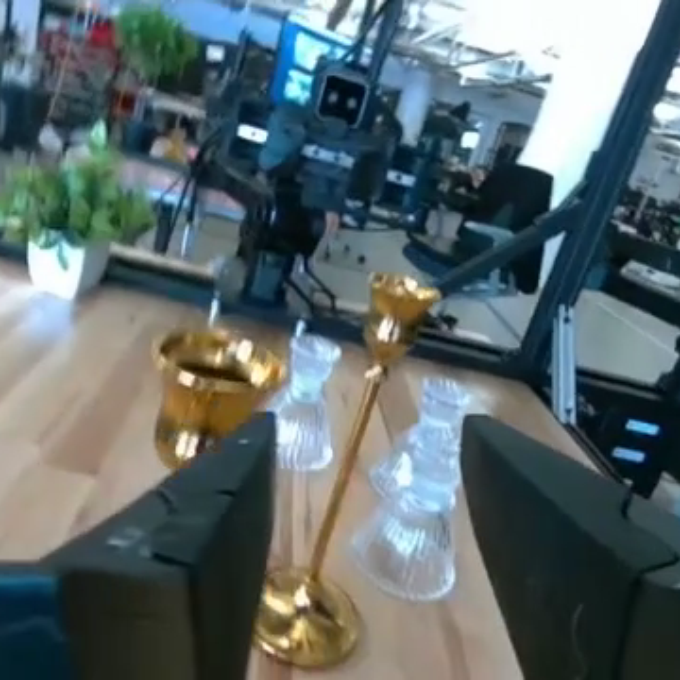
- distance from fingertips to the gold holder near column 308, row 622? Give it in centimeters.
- 25.1 centimeters.
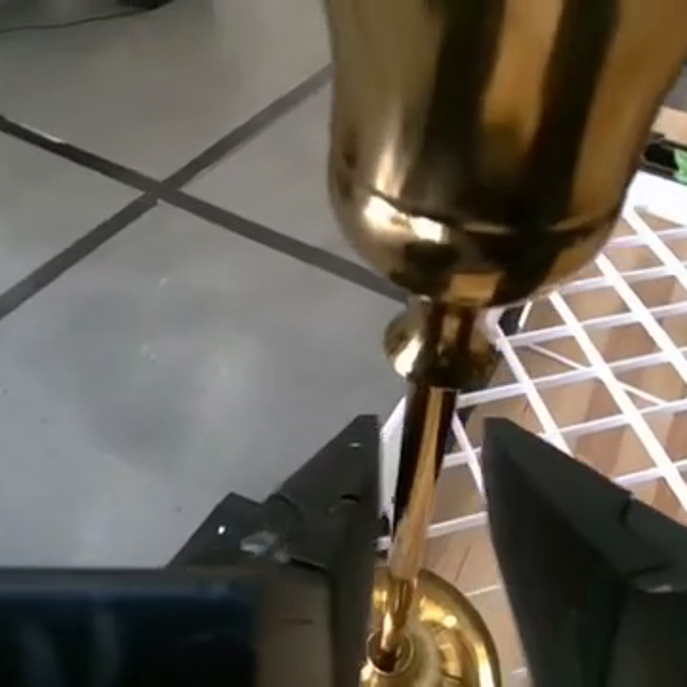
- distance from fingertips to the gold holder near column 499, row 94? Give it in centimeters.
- 6.7 centimeters.
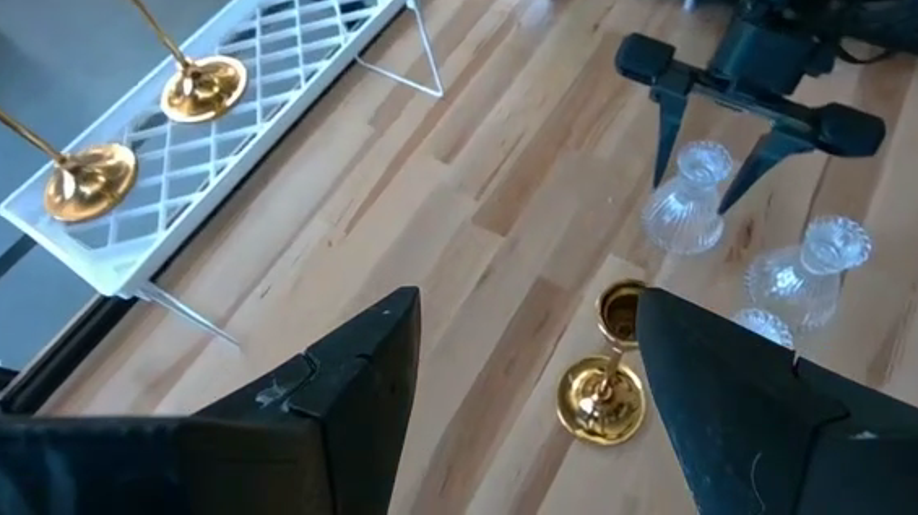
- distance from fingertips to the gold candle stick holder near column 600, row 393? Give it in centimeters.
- 32.7 centimeters.
